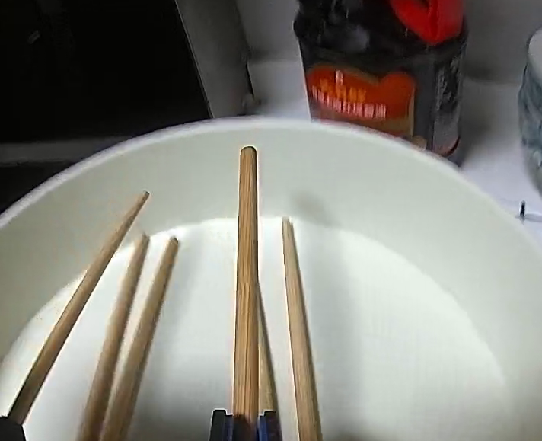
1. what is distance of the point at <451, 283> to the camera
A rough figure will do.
Roughly 20 cm.
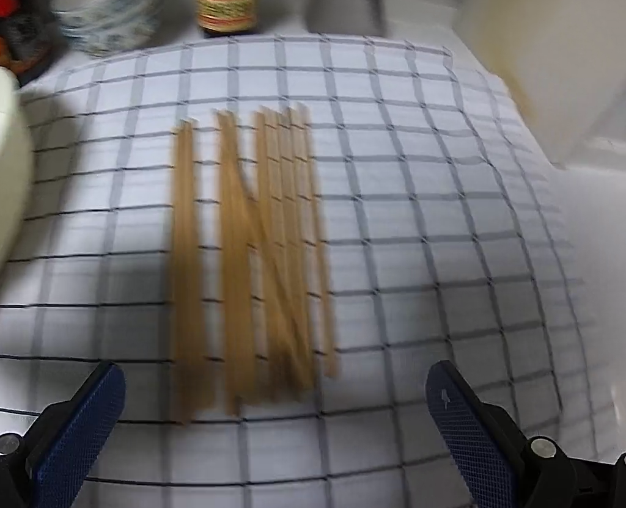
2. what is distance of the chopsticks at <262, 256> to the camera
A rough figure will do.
Roughly 25 cm.
